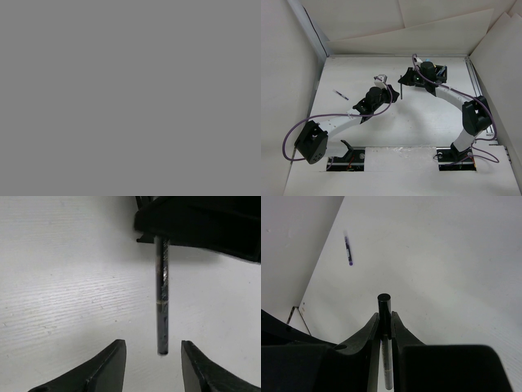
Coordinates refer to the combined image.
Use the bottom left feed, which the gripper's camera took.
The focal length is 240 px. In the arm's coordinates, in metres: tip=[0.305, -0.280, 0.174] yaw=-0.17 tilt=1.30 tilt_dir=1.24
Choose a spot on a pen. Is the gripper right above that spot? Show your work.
Pen: pixel (162, 306)
Where the gripper would land: (89, 376)
Gap right in the picture ≈ 0.014 m
Gap up in the picture ≈ 0.035 m
Picture right, in the arm's axes = (cos(yaw), sin(yaw)) = (cos(-0.17), sin(-0.17)) = (0.986, -0.169)
Picture up, in the arm's axes = (-sin(yaw), cos(yaw)) = (0.169, 0.986)
Move = gap right * picture right + gap up * picture up = 0.014 * (0.986, -0.169) + 0.035 * (0.169, 0.986) = (0.020, 0.032) m
New position = tip + move = (0.305, -0.280) + (0.020, 0.032) = (0.325, -0.248) m
Length of the move = sqrt(0.020^2 + 0.032^2) = 0.038 m
Lined up (within 0.02 m)? 0.038 >= 0.02, so no
